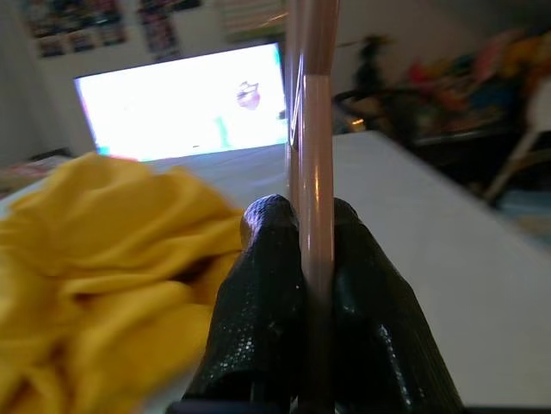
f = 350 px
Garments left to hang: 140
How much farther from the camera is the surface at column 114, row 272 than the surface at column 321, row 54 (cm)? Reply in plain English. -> 15.5 cm behind.
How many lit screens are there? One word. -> One
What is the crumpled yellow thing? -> It is a piece of cloth or clothing.
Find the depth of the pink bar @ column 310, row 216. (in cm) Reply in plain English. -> I'd say 6.4 cm.
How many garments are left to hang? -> 140 garments
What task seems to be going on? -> Probably hanging up a garment
